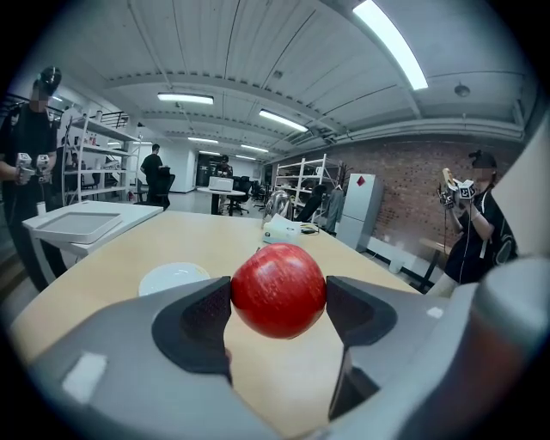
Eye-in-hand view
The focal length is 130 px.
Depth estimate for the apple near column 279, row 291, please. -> Depth: 0.07m.
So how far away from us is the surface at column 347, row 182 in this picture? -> Its depth is about 2.89m.
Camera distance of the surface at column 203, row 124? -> The camera is 3.50m from the surface at column 203, row 124.
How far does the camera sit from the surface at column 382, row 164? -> Around 2.16m.
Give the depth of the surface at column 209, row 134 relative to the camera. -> Around 4.42m.
